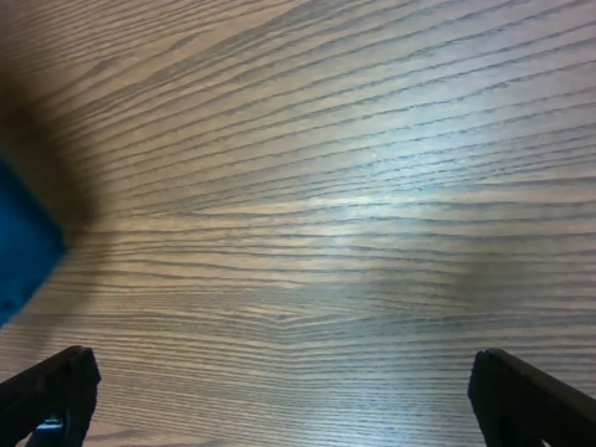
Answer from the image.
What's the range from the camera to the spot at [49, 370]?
7.6 cm, roughly.
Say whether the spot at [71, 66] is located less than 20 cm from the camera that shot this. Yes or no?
no
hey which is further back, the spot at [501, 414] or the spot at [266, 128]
I'd go with the spot at [266, 128].
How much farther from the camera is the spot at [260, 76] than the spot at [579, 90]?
Looks like 5.3 cm.
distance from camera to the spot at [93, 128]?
Close to 30.2 cm.
